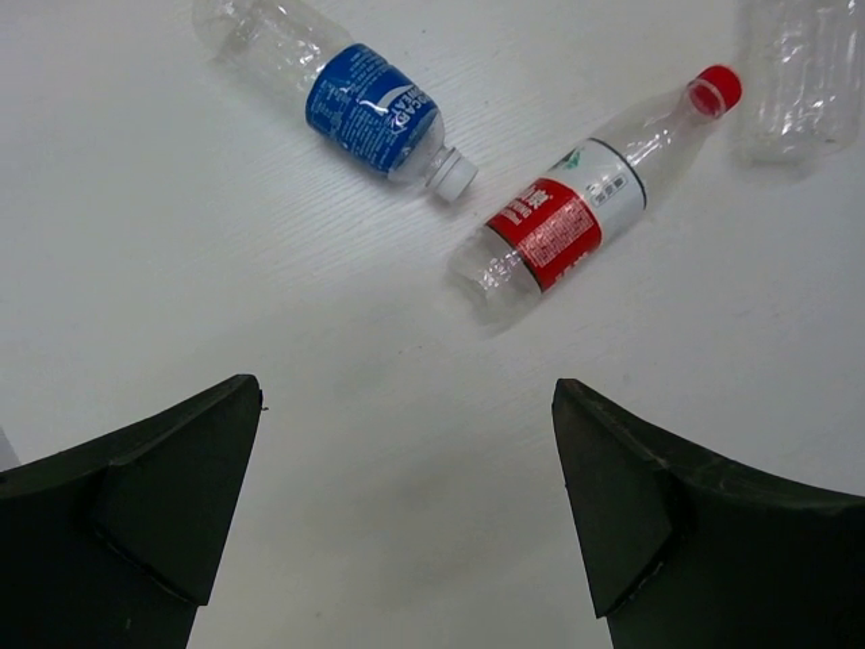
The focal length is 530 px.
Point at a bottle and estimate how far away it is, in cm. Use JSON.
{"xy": [302, 57], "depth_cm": 34.0}
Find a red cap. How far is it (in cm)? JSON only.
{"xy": [717, 91], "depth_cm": 35.2}
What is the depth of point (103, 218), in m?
0.391
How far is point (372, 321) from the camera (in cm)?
39.9
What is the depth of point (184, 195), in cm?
39.1
